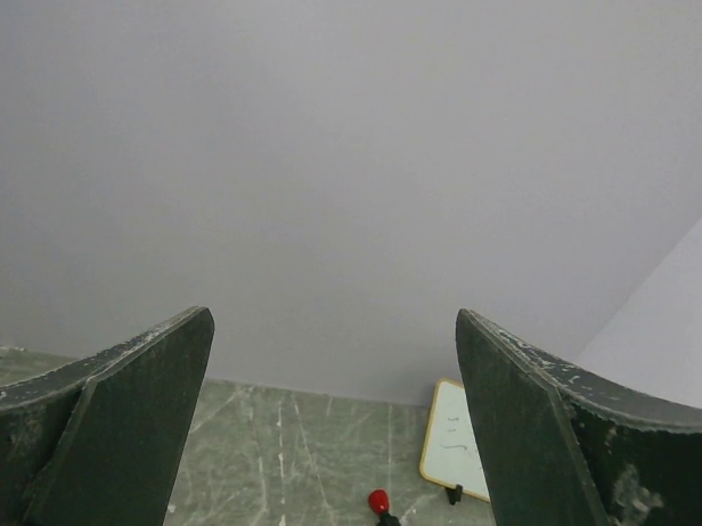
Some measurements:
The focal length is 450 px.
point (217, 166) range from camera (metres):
0.672
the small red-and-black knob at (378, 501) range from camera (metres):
0.796
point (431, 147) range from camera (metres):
0.711
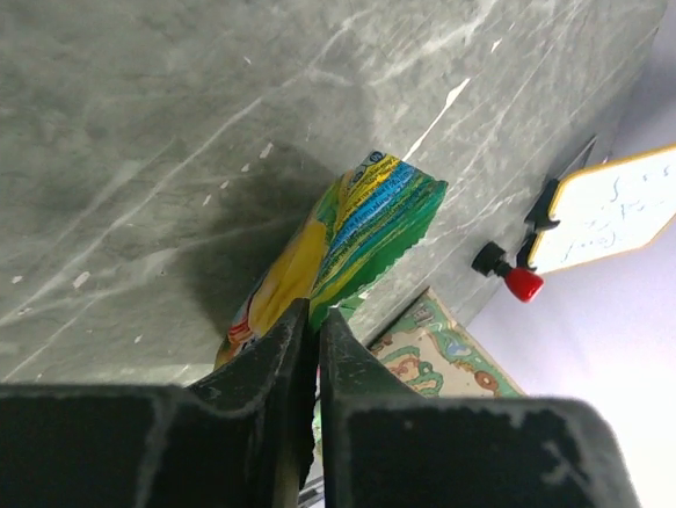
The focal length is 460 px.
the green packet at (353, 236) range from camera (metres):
0.148
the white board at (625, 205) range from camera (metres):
0.586
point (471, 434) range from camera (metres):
0.035
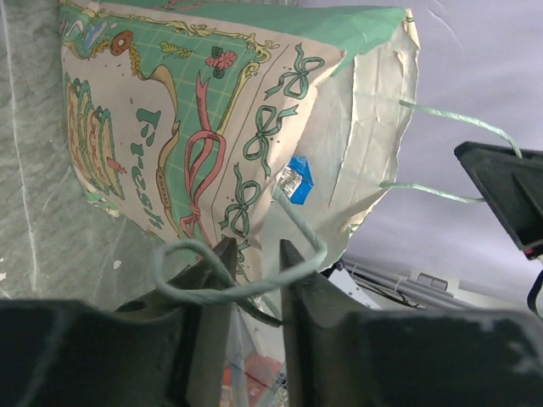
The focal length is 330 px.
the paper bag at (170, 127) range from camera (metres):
0.179
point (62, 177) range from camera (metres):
0.303
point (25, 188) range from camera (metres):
0.281
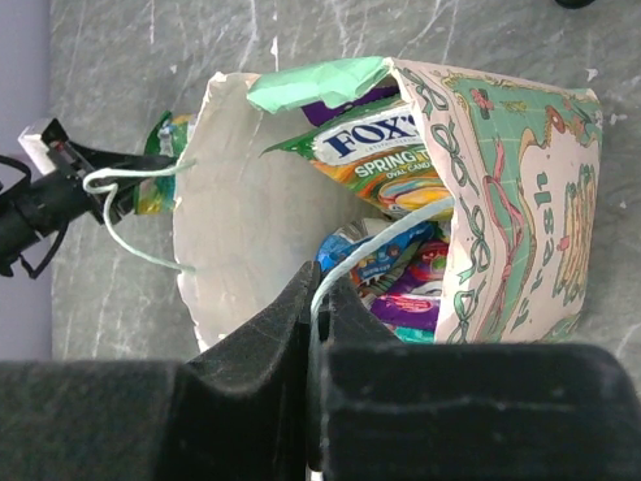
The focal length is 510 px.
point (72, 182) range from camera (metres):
0.540
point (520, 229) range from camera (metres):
0.234
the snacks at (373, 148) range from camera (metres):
0.325
